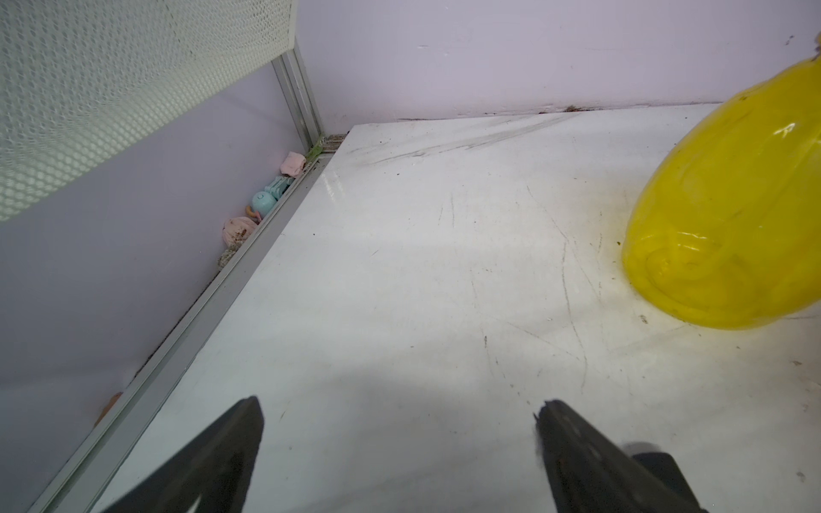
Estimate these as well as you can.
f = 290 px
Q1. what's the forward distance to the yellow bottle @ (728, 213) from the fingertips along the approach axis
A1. 6.3 cm

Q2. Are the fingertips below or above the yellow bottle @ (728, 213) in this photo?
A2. below

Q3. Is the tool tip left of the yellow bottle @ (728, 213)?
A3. yes

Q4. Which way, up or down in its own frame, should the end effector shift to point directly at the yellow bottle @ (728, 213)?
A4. up

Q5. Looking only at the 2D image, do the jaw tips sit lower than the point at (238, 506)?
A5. no

